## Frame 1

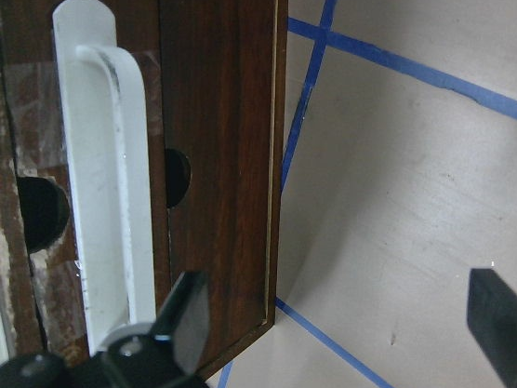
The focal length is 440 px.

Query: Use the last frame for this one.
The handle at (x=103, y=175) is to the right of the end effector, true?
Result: no
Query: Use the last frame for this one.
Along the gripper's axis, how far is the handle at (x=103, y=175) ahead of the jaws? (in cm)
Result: 6.3 cm
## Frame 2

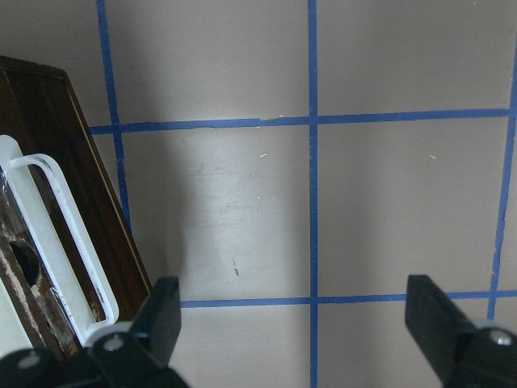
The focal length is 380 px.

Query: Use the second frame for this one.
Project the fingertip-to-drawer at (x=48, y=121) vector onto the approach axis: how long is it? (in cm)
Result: 22.8 cm
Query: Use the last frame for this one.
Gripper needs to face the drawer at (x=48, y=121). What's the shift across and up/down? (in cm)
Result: 23.1 cm to the left; 6.3 cm up
